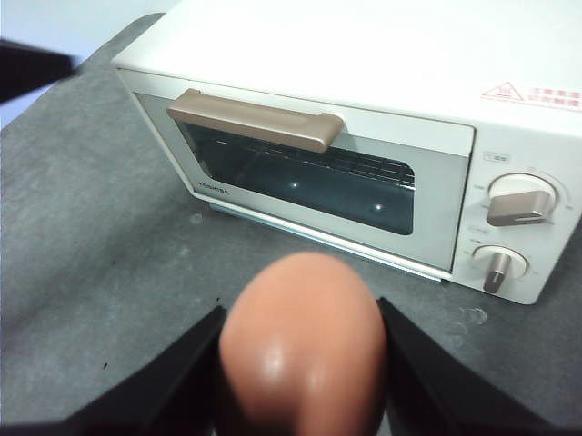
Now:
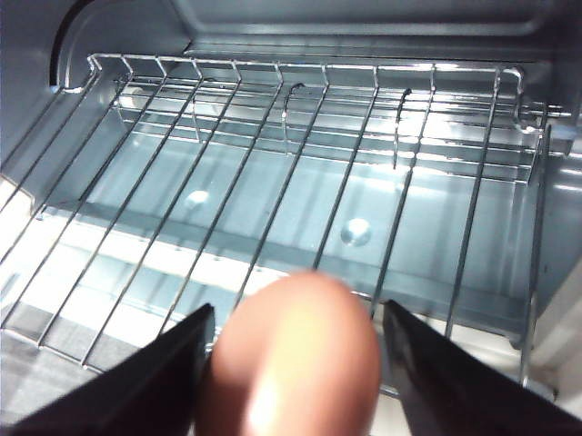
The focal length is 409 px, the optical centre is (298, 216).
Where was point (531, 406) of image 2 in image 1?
on the gripper
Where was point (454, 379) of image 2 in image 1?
on the gripper
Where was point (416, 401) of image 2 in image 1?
on the gripper
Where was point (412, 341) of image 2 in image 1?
on the gripper
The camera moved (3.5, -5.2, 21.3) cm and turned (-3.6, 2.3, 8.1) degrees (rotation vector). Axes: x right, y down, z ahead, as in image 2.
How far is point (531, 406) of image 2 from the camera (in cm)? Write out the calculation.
In image 1: it moves with the camera, so can't triangulate
Depth by eye ≈ 7.0 cm
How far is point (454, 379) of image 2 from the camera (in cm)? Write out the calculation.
In image 1: it moves with the camera, so can't triangulate
Depth by eye ≈ 7.9 cm
